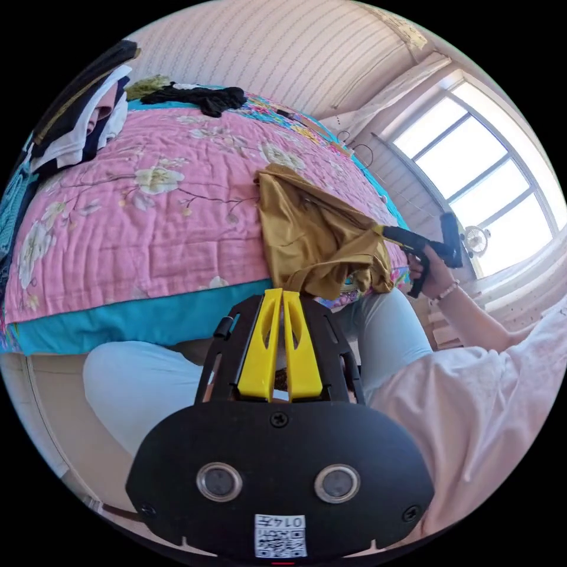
[request] nearer the camera? the spot at pixel (157,201) or the spot at pixel (310,169)
A. the spot at pixel (310,169)
B. the spot at pixel (157,201)
[reply] B. the spot at pixel (157,201)
[request] nearer the camera? the spot at pixel (311,240) or the spot at pixel (348,182)
A. the spot at pixel (311,240)
B. the spot at pixel (348,182)
[reply] A. the spot at pixel (311,240)
[request] nearer the camera? the spot at pixel (178,240) or the spot at pixel (235,182)
A. the spot at pixel (178,240)
B. the spot at pixel (235,182)
[reply] A. the spot at pixel (178,240)
[request] Report the depth value at the spot at pixel (195,293).
A. 25 cm
B. 13 cm
[reply] A. 25 cm
[request] distance the spot at pixel (311,240) and the spot at pixel (310,169)
A. 72 cm
B. 46 cm
[reply] B. 46 cm
[request] Estimate the real-world distance between the spot at pixel (195,293) and the spot at pixel (157,201).
A. 42 cm
B. 87 cm
C. 20 cm
[reply] C. 20 cm
